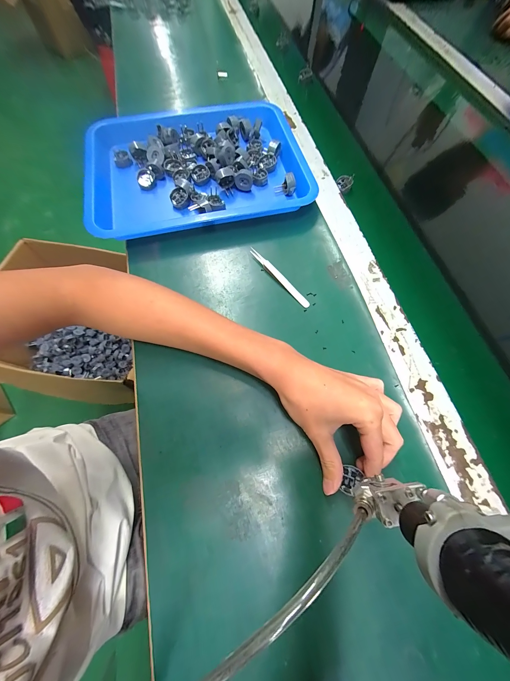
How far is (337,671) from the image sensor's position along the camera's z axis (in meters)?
0.20

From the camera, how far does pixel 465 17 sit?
772 millimetres

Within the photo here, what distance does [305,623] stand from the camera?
0.21 metres

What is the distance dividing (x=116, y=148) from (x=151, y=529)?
0.54 metres

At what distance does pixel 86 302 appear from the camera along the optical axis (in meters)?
0.24

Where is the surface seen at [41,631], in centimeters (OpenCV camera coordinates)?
(-18.0, 24.6, 20.8)

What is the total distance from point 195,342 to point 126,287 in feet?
0.31

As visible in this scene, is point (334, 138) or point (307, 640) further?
point (334, 138)

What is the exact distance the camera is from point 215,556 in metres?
0.22

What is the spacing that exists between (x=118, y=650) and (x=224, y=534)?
1073 millimetres

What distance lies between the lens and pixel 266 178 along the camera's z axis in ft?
1.26

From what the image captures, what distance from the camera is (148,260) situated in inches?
13.36

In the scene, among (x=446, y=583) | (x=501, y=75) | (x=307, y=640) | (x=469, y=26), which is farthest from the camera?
(x=469, y=26)

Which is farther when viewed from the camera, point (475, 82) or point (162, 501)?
point (475, 82)

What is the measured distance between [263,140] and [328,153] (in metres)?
0.29

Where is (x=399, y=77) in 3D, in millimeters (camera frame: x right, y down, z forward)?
(523, -952, 848)

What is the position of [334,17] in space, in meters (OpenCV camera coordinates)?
(0.428, -1.731, 1.253)

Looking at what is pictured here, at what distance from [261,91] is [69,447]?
2.449 ft

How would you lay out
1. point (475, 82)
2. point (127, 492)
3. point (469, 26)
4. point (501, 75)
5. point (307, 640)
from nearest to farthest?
1. point (307, 640)
2. point (127, 492)
3. point (475, 82)
4. point (501, 75)
5. point (469, 26)

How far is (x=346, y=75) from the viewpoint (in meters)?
0.93

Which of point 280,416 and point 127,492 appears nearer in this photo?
point 280,416

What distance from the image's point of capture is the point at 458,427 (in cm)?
26.0

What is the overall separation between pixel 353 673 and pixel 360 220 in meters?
0.55
